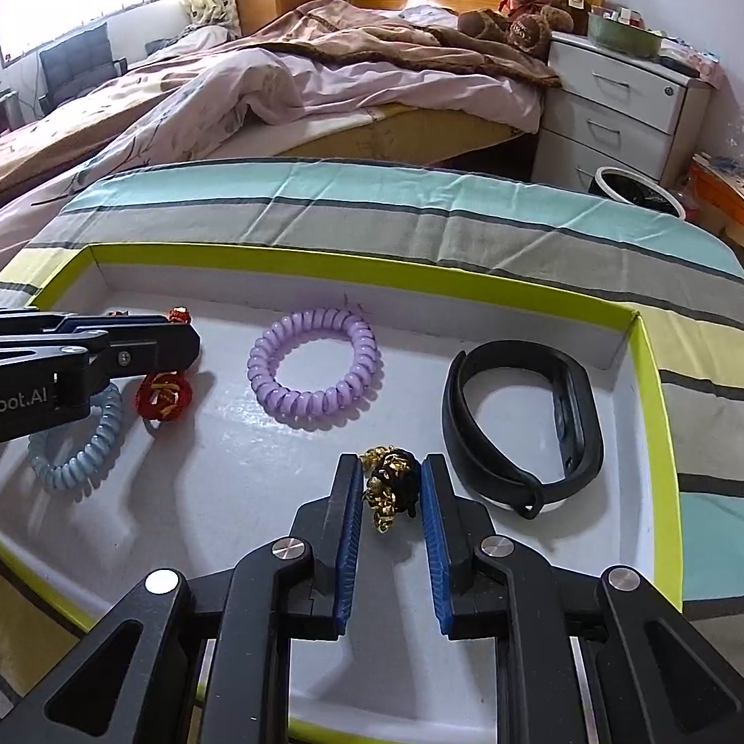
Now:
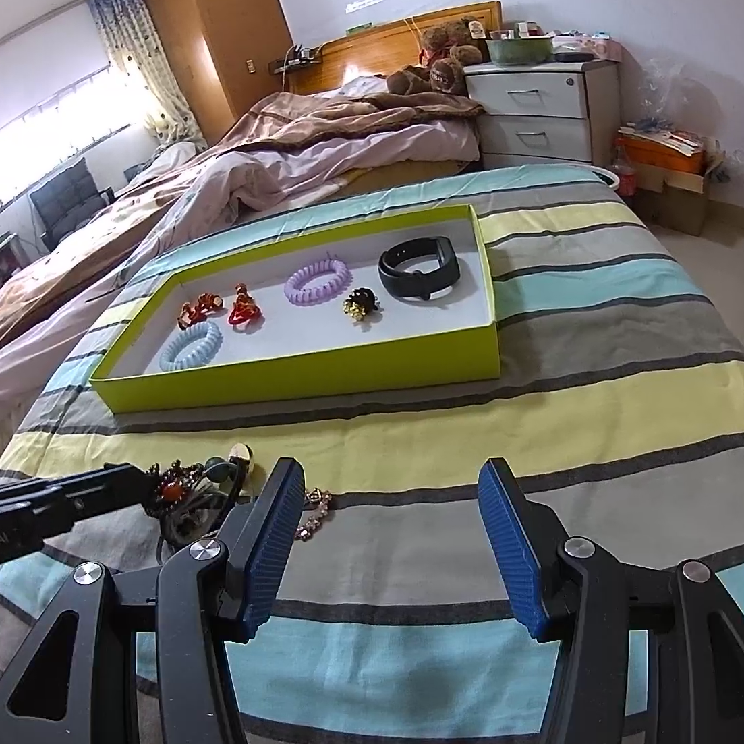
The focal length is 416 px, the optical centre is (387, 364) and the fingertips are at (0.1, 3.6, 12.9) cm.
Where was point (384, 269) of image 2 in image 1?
[455, 409]
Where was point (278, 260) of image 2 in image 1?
[260, 280]
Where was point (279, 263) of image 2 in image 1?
[259, 285]
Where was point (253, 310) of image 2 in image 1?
[182, 397]
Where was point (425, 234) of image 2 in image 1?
[541, 337]
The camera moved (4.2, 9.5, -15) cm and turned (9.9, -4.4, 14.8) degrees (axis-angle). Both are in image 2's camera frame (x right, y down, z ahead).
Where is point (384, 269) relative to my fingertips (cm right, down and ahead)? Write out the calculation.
Match in image 1: (455, 409)
Lens distortion: small
With the camera's turn undone = (455, 409) rotated by (-9.9, 4.4, -14.8) degrees = (510, 460)
Parallax in y = 460 - 269 = 191 px
Pixels from centre = 460 - 364 = 96 px
Depth = (focal length * move down - pixels from centre * move ahead) / parallax = (416 * 9.5 - 96 * (-15)) / 191 = (3952 - (-1440)) / 191 = 5392 / 191 = 28.2 cm
Right of the camera ≈ -0.3 cm
Down from the camera ≈ -6.6 cm
Offset = (right, down, depth) - fingertips = (-0.3, -6.6, 28.2) - (0.1, 3.6, 12.9) = (-0.4, -10.2, 15.3) cm
Would closing now pinch that exact spot? no
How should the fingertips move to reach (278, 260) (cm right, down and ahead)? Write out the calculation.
Match in image 1: (260, 280)
Lens distortion: small
With the camera's turn undone = (260, 280) rotated by (-9.9, 4.4, -14.8) degrees = (288, 383)
Parallax in y = 383 - 260 = 123 px
Pixels from centre = 383 - 364 = 19 px
Depth = (focal length * move down - pixels from centre * move ahead) / parallax = (416 * 9.5 - 19 * (-15)) / 123 = (3952 - (-285)) / 123 = 4237 / 123 = 34.4 cm
Right of the camera ≈ -9.5 cm
Down from the camera ≈ -9.1 cm
Offset = (right, down, depth) - fingertips = (-9.5, -9.1, 34.4) - (0.1, 3.6, 12.9) = (-9.6, -12.7, 21.5) cm
Would closing now pinch that exact spot? no
